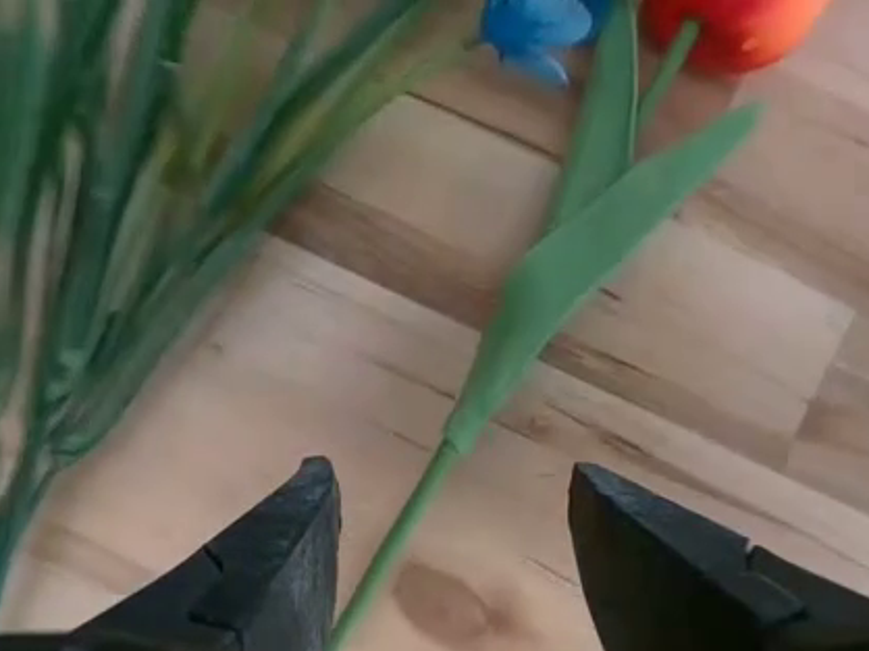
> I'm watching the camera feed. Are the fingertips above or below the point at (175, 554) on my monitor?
above
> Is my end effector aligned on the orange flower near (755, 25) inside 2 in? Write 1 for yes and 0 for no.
0
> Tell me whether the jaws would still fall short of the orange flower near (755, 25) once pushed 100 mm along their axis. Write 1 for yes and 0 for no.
0
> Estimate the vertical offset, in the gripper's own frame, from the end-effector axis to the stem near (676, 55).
2.7 in up
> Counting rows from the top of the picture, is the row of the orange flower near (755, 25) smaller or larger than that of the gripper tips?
smaller
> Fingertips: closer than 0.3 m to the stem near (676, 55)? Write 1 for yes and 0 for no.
1
